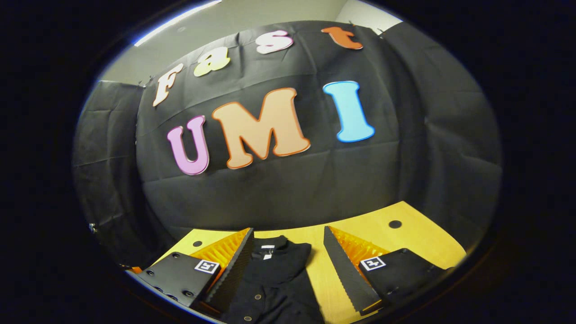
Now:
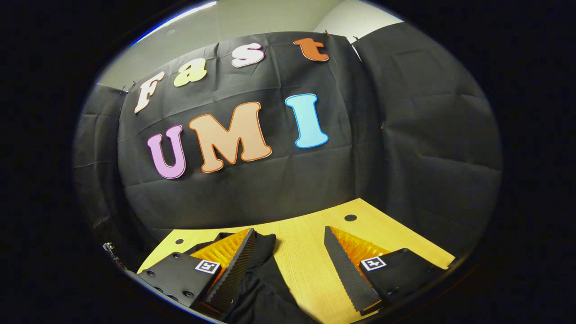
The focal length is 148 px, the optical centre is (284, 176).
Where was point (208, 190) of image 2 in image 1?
[235, 188]
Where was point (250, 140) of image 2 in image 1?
[285, 131]
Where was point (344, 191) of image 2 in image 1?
[389, 192]
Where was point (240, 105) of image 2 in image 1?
[271, 92]
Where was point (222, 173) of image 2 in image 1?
[250, 169]
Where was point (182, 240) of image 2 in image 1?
[200, 242]
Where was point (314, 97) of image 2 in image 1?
[355, 84]
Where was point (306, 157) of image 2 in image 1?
[349, 152]
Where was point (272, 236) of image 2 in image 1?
[307, 245]
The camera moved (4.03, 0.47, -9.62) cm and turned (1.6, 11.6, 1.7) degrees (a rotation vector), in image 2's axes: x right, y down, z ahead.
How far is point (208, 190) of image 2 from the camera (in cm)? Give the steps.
Match in image 1: (235, 188)
Lens distortion: too large to triangulate
Estimated depth ≈ 65.6 cm
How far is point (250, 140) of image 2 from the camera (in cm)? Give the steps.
Match in image 1: (285, 131)
Lens distortion: too large to triangulate
Estimated depth ≈ 62.6 cm
